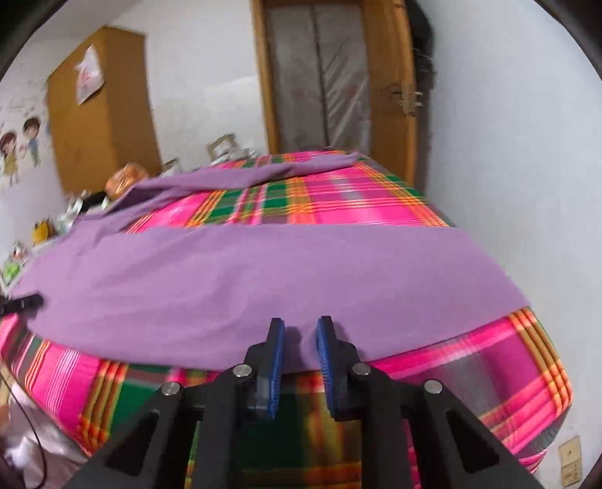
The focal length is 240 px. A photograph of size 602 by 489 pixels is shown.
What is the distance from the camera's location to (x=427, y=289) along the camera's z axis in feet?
0.487

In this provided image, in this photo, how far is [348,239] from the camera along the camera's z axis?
0.695ft

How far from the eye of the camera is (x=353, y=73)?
1578 mm

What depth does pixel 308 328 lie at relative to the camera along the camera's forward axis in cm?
13.3

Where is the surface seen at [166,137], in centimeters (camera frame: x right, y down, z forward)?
(-113.2, -93.1, 162.4)

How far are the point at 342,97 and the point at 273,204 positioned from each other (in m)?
1.861

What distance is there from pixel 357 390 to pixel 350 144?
2105mm

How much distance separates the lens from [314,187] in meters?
0.374

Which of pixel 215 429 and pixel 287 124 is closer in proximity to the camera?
pixel 215 429

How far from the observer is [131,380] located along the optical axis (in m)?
0.102

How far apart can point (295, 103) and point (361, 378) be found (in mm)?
2073

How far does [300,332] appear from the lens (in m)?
0.131

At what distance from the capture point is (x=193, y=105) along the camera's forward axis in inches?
58.80

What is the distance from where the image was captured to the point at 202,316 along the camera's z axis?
14.8 centimetres

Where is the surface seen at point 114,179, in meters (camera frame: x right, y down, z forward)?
(-1.123, -0.424, 1.061)

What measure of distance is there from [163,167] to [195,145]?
0.354 m

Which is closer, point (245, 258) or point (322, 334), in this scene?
point (322, 334)

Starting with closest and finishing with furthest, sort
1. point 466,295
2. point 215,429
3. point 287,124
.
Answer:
1. point 215,429
2. point 466,295
3. point 287,124

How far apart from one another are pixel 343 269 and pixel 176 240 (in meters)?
0.177

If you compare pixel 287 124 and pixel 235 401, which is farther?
pixel 287 124

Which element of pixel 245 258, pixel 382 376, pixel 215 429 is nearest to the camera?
pixel 215 429

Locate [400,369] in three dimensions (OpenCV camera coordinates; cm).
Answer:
(5.2, 6.4, 10.2)

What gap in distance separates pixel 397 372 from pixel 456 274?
0.338ft
